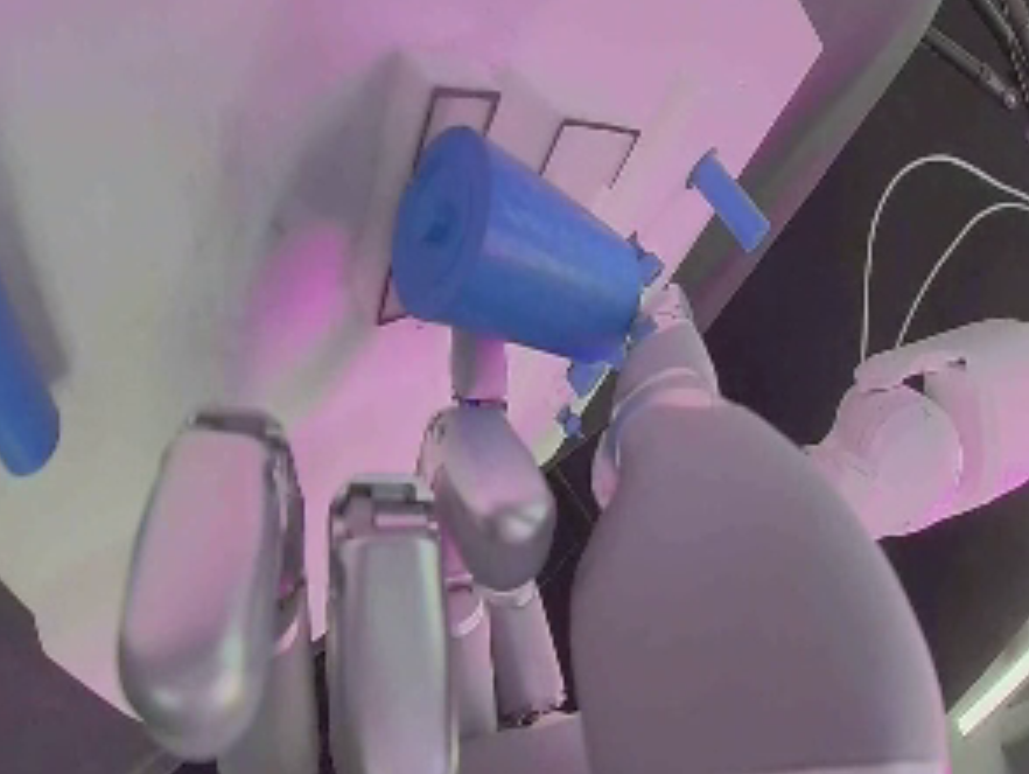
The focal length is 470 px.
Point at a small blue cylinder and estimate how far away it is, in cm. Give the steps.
Pixel: (729, 201)
Endpoints: (699, 163), (762, 243)
Size in pixels = sqrt((762 - 699)^2 + (243 - 163)^2) = 102 px
Real size: about 4.3 cm
Depth = focal length * real size / size in pixels = 470 * 4.3 / 102 = 19.8 cm
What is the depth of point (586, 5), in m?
0.102
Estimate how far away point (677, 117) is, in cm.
17.6
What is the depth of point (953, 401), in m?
0.265
